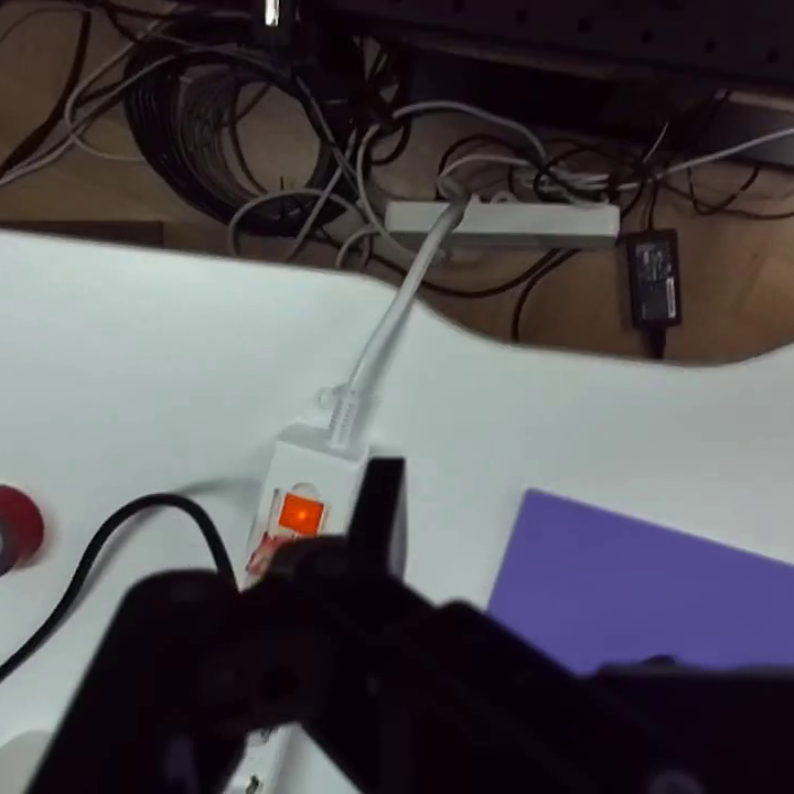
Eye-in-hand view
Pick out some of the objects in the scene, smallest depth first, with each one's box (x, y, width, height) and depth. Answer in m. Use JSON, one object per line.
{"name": "white power strip", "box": [227, 423, 140, 371], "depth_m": 0.438}
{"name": "white power strip", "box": [385, 201, 236, 48], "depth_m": 1.185}
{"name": "black power adapter", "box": [623, 229, 60, 131], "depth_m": 1.203}
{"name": "black cable coil", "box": [124, 19, 242, 218], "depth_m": 1.235}

